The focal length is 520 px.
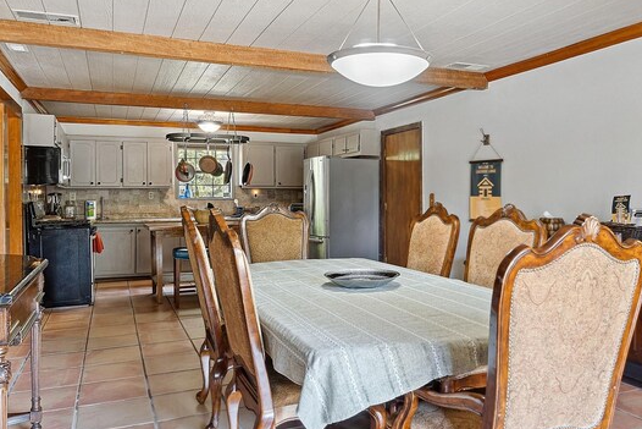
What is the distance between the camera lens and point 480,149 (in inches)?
188

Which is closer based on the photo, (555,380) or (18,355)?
(555,380)

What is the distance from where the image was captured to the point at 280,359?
1.76m

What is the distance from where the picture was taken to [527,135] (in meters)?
4.19

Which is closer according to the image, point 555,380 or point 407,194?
point 555,380

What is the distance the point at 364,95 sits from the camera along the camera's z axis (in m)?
5.68

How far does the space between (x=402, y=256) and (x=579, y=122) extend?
2939mm

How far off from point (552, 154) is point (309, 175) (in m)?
3.72

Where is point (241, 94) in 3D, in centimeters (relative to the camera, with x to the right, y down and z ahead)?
(-87, -131, 570)

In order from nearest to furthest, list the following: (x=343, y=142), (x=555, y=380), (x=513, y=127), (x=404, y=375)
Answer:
(x=555, y=380) < (x=404, y=375) < (x=513, y=127) < (x=343, y=142)

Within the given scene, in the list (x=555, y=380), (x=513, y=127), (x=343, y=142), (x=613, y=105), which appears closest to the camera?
(x=555, y=380)

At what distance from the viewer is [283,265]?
3298mm

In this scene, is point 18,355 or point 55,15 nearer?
point 55,15

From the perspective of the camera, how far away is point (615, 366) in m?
1.38

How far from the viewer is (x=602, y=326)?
51.6 inches

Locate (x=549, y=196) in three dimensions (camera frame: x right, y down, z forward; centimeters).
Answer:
(180, -14, 398)

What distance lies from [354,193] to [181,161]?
2480 millimetres

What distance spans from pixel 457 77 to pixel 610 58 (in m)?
1.35

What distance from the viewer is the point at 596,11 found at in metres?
3.05

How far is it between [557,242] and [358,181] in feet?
17.9

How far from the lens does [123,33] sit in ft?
11.5

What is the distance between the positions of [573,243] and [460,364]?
59cm

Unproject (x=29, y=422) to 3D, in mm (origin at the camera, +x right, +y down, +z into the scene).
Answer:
(-1402, 1001, 2593)
